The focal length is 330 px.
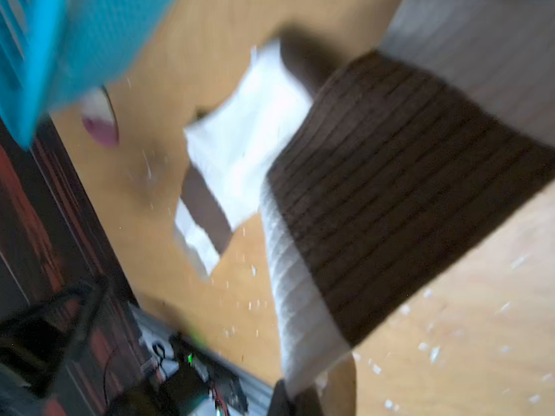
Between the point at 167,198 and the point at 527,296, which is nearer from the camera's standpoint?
the point at 527,296

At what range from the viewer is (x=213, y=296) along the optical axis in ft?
1.273

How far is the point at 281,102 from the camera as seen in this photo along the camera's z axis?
20.4 centimetres

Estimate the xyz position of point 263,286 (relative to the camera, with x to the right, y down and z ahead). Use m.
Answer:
(-0.013, 0.066, 0.304)

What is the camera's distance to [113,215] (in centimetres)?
52.5

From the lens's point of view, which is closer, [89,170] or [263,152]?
[263,152]

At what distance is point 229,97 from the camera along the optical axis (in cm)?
23.6

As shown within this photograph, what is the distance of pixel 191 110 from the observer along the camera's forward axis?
0.273m

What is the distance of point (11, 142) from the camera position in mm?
603

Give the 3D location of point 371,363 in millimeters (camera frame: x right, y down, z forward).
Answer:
(68, 104, 241)

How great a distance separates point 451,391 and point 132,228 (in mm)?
430

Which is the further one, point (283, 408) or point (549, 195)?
point (549, 195)

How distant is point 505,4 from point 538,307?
11.8 cm

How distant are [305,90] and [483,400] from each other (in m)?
0.192

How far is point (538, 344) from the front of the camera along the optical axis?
6.08 inches

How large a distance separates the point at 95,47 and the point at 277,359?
0.293 m

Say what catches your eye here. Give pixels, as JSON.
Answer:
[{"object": "matching banded sock", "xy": [395, 199]}]

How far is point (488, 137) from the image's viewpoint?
109mm
